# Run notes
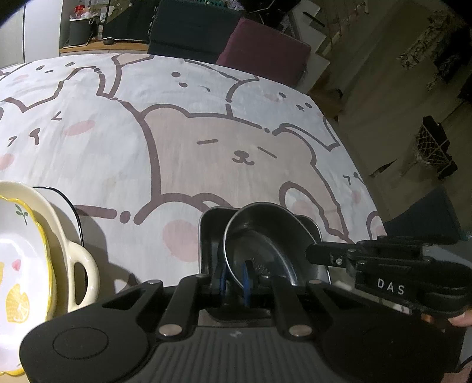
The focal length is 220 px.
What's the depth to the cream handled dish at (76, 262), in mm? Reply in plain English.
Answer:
Depth: 132 mm.
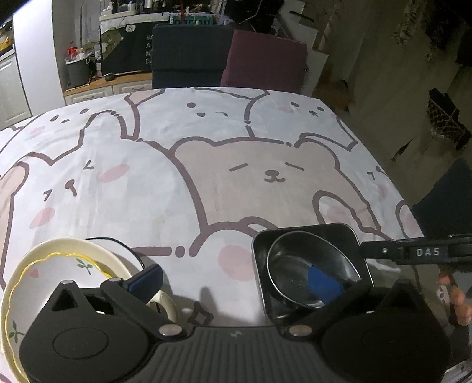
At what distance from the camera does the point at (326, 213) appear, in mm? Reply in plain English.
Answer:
I'd estimate 326 mm.
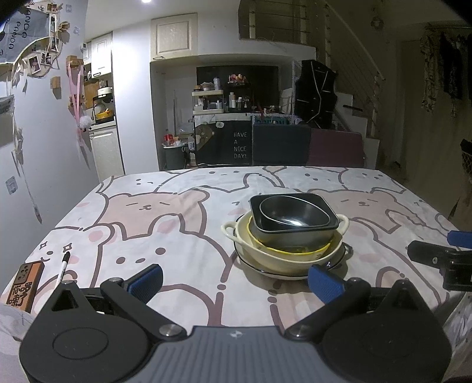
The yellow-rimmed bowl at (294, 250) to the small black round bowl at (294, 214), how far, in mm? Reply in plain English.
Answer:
It comes to 79 mm.
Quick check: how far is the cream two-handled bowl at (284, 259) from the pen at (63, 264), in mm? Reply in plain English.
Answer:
It's about 426 mm.
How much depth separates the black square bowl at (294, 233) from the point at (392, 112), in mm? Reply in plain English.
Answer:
by 1964 mm
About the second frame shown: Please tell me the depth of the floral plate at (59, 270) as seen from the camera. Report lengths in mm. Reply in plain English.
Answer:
162 mm from the camera.
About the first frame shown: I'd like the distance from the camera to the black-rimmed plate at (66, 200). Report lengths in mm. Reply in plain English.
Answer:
About 155 mm from the camera.
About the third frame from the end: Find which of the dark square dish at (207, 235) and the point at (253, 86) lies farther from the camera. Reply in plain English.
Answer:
The point at (253, 86) is the more distant one.
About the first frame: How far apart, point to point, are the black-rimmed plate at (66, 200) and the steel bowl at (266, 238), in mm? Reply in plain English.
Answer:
About 190 mm, straight-line.
